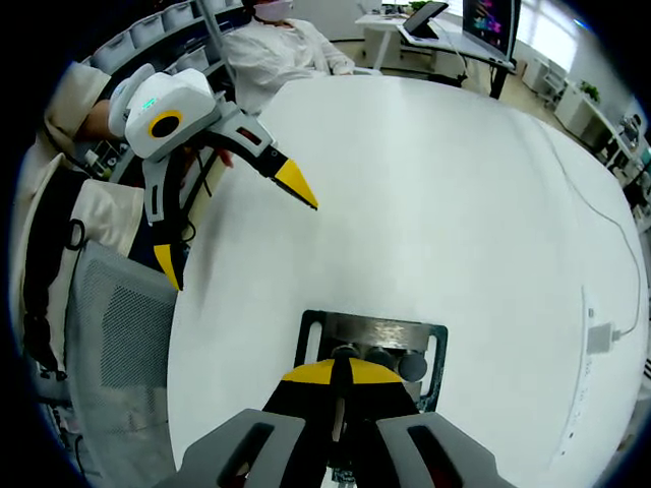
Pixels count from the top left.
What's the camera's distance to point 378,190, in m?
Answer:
0.238 m
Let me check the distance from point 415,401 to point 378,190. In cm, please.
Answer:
21.5 cm
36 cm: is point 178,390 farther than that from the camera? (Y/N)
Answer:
N
